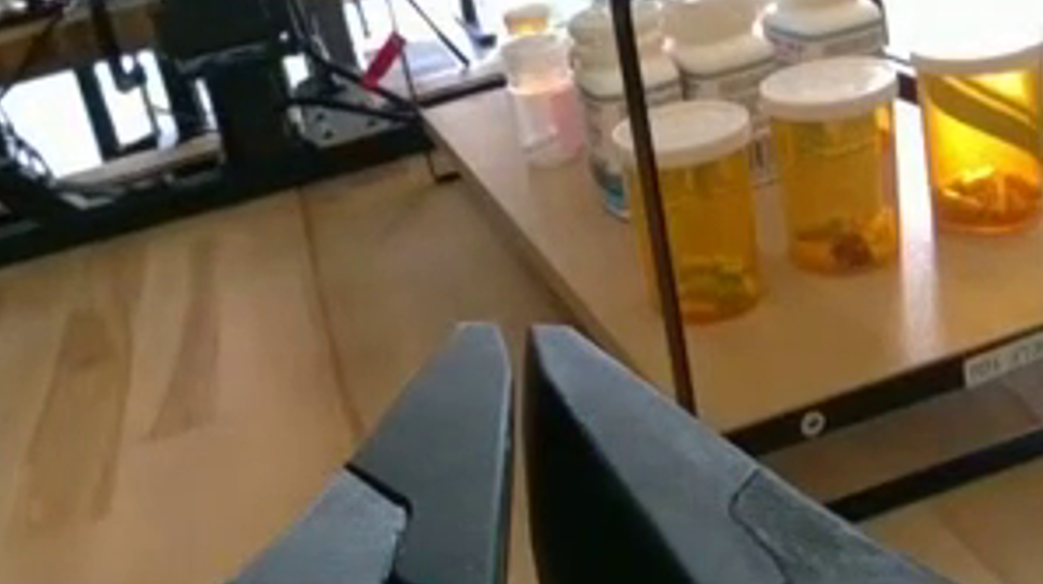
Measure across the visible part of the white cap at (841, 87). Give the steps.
True size ≈ 4.0 cm
Edges: (761, 99), (892, 81)
Size in the image = √((892 - 761)² + (99 - 81)²) = 132 px
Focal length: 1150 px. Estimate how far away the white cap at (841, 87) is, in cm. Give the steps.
Distance = focal length × true size / size in the image = 1150 × 4.0 / 132 = 34.8 cm
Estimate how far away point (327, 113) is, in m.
0.776
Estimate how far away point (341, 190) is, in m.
0.721
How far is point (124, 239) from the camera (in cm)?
73.5
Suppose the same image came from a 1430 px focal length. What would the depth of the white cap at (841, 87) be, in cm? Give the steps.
Distance = focal length × true size / size in the image = 1430 × 4.0 / 132 = 43.3 cm
